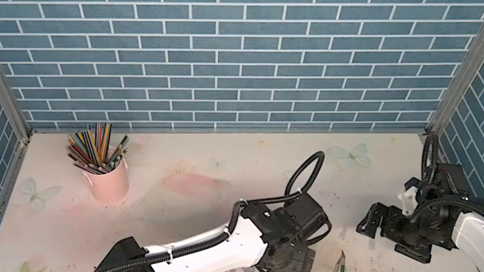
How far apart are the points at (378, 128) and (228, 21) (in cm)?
57.0
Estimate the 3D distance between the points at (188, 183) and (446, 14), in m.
0.736
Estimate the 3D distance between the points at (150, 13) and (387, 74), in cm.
62.4
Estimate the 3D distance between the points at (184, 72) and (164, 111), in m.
0.150
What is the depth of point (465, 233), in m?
0.603
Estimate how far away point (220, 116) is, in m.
1.238
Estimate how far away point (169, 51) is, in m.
1.075
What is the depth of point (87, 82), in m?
1.143
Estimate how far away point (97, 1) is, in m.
0.971
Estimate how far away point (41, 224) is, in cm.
105.4
